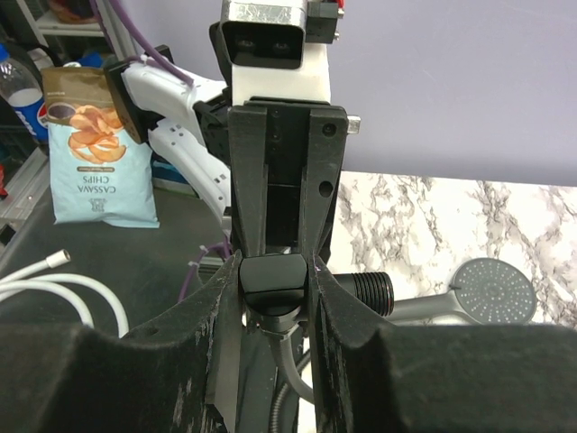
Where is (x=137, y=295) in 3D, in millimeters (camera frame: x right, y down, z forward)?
(-247, 124, 567)

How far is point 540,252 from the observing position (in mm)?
618

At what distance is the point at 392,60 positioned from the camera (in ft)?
1.92

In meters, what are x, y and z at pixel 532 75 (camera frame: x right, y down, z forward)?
(0.402, -0.238, 0.582)

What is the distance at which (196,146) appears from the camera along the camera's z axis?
0.50 m

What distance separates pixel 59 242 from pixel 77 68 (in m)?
0.31

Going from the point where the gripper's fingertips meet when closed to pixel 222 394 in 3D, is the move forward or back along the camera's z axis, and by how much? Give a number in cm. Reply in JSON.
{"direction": "back", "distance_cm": 5.5}

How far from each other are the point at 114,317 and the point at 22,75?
472 millimetres

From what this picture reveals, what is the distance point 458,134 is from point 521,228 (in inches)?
8.33

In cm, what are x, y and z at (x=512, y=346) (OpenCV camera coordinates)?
(2.1, 1.2, 3.3)

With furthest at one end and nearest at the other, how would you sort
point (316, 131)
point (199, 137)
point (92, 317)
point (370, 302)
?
point (92, 317) > point (199, 137) > point (316, 131) > point (370, 302)

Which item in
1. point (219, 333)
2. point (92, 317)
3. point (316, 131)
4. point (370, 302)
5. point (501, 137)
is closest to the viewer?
point (219, 333)

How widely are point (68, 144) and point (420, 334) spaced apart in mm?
707

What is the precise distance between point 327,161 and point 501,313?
46.4 cm

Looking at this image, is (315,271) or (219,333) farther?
(315,271)

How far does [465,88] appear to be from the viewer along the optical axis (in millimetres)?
611

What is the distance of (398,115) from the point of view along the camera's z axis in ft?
2.19

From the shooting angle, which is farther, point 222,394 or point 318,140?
point 318,140

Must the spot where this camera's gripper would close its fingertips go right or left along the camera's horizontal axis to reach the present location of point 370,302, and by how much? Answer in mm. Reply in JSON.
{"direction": "right", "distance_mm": 40}

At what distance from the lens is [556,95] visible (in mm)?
605

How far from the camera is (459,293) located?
0.54m

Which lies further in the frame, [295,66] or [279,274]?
[295,66]

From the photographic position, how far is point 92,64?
2.04m

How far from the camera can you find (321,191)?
0.20 m

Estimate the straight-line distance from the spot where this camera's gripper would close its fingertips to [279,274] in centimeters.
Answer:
2.6

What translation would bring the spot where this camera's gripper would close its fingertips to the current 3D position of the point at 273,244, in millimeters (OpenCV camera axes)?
(-6, -1, 101)

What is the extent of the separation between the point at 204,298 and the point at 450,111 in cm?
67.2
